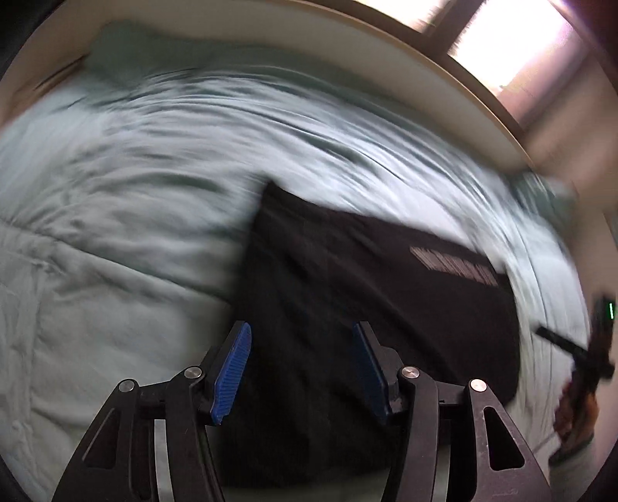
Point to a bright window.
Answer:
(513,34)

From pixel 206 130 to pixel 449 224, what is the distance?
0.495 meters

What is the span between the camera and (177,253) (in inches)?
8.51

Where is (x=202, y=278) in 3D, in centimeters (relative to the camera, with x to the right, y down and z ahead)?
(-9.9, 1.5, 21.7)

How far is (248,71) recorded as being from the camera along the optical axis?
0.389 meters

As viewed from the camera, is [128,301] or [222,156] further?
[222,156]

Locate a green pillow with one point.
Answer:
(128, 50)

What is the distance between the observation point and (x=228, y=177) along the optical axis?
273mm

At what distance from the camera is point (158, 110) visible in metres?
0.292

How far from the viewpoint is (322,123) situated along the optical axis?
0.399 meters

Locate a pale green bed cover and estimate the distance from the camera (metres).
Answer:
(115, 231), 0.195 metres

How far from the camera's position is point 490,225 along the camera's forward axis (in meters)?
0.538

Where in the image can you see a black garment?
(347, 309)

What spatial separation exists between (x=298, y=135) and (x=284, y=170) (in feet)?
0.312

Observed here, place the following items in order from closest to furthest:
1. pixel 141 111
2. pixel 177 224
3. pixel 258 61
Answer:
pixel 177 224 < pixel 141 111 < pixel 258 61

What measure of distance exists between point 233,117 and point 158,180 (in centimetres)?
17.1

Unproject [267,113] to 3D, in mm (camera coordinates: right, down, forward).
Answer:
(-65, -257, 350)

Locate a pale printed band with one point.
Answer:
(456, 266)

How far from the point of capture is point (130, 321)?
171mm

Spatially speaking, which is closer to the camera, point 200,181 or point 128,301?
point 128,301

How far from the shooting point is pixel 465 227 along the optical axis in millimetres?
476

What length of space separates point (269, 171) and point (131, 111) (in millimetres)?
305
